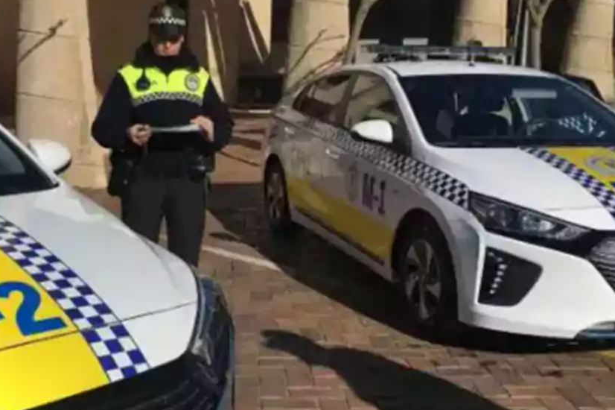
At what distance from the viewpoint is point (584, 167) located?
17.9 feet

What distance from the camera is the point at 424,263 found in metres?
5.60

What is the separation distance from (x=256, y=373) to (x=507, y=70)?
9.13 feet

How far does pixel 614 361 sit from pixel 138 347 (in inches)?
132

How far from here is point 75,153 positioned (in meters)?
9.96

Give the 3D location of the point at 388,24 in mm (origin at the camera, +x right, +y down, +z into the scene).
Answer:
(2299, -5117, 29748)

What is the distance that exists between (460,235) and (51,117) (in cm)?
572

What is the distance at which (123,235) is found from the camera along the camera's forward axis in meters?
3.49

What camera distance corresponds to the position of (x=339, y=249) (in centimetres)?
722

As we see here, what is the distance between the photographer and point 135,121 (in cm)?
513

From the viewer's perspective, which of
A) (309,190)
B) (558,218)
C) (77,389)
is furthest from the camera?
(309,190)

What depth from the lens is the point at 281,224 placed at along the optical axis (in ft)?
26.5

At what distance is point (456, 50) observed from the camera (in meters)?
7.76

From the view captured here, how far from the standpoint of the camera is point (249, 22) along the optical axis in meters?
21.7

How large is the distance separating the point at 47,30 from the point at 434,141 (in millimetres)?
5152

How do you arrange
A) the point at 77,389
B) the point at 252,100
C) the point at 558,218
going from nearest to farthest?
the point at 77,389 < the point at 558,218 < the point at 252,100

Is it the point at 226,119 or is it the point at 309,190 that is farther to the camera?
the point at 309,190

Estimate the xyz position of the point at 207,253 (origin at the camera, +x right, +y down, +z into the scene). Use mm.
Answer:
(-721, 351, 7571)

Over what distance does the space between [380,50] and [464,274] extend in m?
3.54

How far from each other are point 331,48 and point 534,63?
2823 mm

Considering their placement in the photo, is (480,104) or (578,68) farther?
(578,68)

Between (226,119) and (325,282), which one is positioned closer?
(226,119)

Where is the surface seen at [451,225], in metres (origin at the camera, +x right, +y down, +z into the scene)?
(0.72, 0.10, 5.27)
